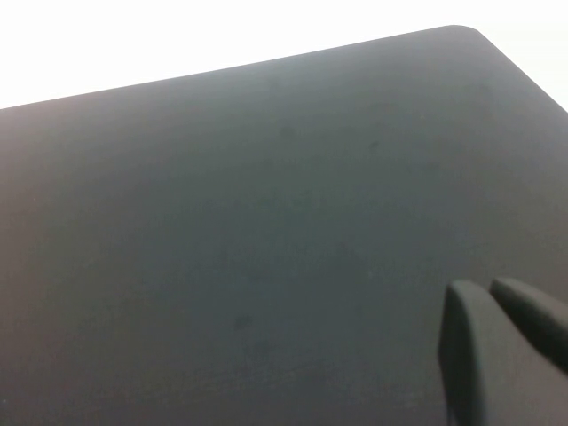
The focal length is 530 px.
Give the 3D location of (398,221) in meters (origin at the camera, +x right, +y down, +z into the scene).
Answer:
(0.083, 0.002, 0.364)

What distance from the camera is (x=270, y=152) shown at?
445mm

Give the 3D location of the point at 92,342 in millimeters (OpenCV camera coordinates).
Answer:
(-103, 69, 301)

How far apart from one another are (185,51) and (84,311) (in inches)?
14.23

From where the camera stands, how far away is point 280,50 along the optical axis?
1.997 feet

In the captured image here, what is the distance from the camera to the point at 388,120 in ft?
1.541

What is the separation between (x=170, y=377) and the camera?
0.278 metres

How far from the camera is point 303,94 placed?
0.521 m

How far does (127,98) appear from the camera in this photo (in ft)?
1.835

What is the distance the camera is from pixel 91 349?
297 mm

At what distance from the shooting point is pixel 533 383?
0.064 m

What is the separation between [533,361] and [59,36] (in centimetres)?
58.9

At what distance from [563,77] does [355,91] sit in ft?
0.947

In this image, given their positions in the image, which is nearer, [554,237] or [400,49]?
[554,237]

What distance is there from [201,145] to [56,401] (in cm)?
25.0

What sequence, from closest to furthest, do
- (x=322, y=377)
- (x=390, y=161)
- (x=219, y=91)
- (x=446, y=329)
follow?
(x=446, y=329)
(x=322, y=377)
(x=390, y=161)
(x=219, y=91)

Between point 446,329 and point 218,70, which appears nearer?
point 446,329

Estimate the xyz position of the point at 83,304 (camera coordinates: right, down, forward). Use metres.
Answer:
(-0.116, 0.052, 0.325)

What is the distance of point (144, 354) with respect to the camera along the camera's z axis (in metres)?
0.292

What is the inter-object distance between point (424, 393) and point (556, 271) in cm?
12.2

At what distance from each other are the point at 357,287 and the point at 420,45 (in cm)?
36.2

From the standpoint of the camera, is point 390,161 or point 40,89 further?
point 40,89

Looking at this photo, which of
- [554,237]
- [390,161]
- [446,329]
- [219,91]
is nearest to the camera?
[446,329]
